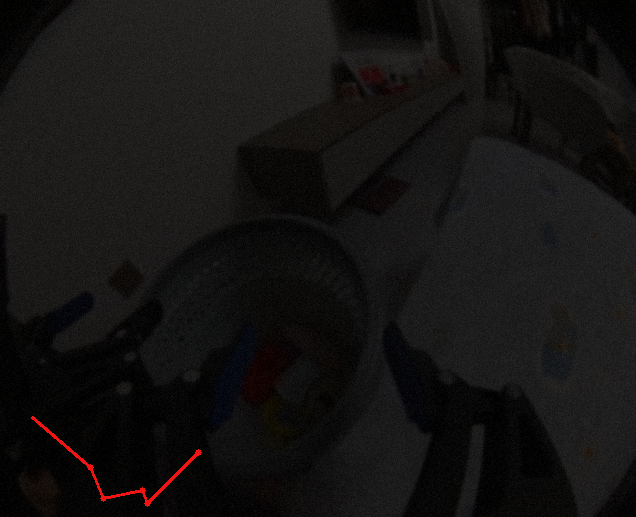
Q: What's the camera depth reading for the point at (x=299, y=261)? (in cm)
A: ~29.8 centimeters
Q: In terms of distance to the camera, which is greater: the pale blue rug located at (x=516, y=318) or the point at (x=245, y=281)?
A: the point at (x=245, y=281)
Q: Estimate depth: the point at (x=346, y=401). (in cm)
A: ~13.3 centimeters
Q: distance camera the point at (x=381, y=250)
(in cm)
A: ~81.2 centimeters
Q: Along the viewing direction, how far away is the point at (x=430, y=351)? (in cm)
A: ~16.3 centimeters
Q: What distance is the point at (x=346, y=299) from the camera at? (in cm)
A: ~26.5 centimeters
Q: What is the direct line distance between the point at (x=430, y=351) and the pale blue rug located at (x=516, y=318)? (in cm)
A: ~9.1 centimeters
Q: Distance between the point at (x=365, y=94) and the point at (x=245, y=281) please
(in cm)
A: ~97.3 centimeters
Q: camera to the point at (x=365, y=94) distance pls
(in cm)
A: ~83.5 centimeters
